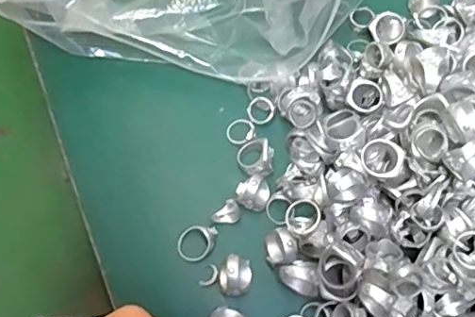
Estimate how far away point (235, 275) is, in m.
0.337
